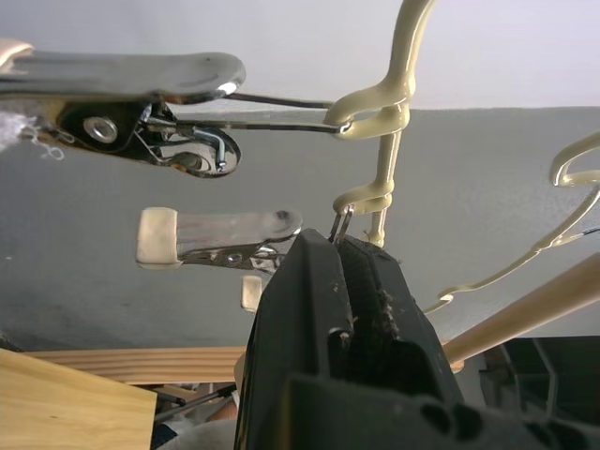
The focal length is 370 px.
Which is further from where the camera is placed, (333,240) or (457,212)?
(457,212)

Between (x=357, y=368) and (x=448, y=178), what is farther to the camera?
(x=448, y=178)

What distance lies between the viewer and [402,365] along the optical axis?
6.3cm

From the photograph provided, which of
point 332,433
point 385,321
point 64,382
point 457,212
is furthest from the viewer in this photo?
point 457,212

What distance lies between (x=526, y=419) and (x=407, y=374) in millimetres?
18

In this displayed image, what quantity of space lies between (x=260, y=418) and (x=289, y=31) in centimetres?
52.2

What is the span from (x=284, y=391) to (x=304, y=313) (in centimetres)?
1.8

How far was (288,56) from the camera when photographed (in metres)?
0.536

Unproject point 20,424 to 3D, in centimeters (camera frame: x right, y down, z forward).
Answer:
(-23.5, 16.8, 31.1)

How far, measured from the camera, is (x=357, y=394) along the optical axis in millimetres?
49

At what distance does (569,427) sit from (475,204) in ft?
2.232

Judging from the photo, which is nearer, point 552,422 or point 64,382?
point 552,422

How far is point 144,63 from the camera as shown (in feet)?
0.344

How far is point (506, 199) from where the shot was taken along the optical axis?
0.672 m

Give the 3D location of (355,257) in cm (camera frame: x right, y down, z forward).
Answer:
(1.2, 0.7, 8.3)

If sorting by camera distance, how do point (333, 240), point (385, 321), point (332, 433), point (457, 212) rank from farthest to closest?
point (457, 212), point (333, 240), point (385, 321), point (332, 433)

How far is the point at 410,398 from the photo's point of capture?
0.050m

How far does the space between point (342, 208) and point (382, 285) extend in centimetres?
5.1

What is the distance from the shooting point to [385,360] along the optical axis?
6.5 centimetres

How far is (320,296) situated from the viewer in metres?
0.068

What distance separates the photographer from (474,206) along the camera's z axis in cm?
66.9

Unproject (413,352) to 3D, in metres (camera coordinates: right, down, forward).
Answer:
(0.019, 0.022, 0.063)

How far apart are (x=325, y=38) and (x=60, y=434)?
0.545 m
